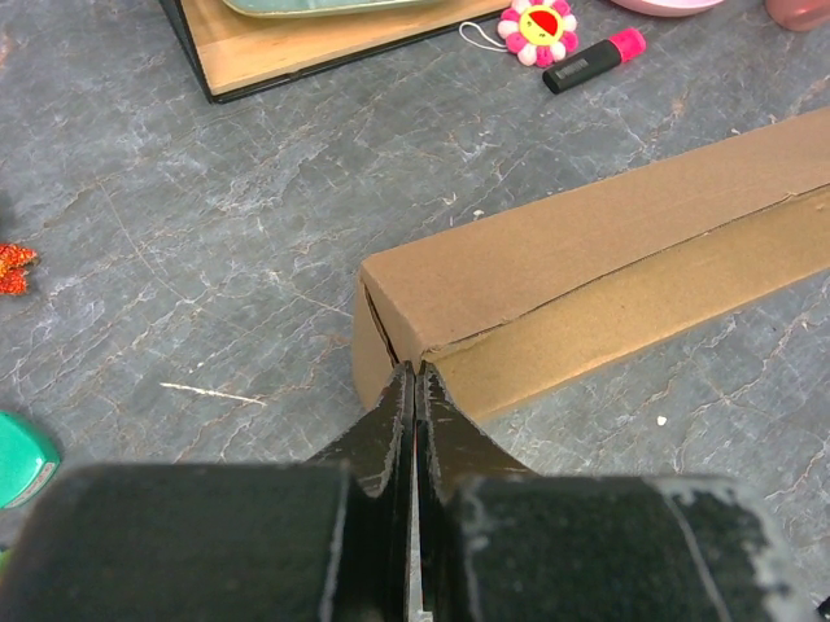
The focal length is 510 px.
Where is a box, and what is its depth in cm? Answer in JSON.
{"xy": [534, 294], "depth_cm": 16.2}
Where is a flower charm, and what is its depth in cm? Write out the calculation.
Position in the image: (537, 29)
Edges: (499, 33), (575, 33)
Span in pixels = 575 - 499 = 76 px
Actual span: about 6.8 cm
Depth = focal length * actual span / span in pixels = 510 * 6.8 / 76 = 45.6 cm
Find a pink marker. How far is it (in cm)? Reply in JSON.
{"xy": [598, 58], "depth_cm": 44.6}
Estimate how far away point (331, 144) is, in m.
0.397
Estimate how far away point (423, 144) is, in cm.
40.9
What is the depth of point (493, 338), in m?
0.171
